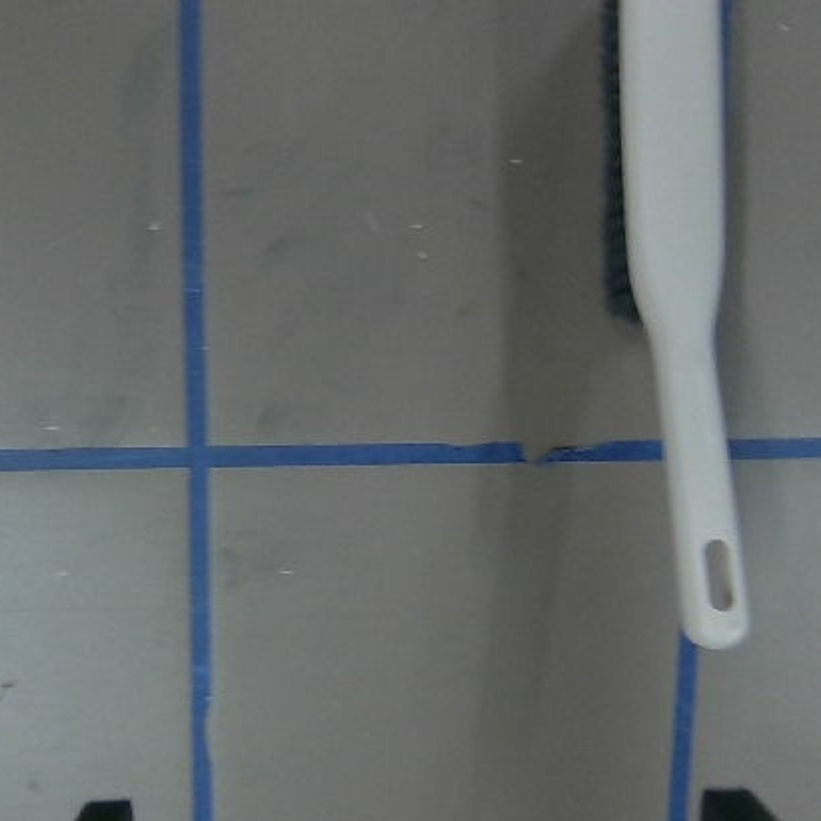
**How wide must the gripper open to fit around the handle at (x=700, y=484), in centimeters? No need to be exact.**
2

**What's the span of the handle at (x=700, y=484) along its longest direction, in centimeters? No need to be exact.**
12

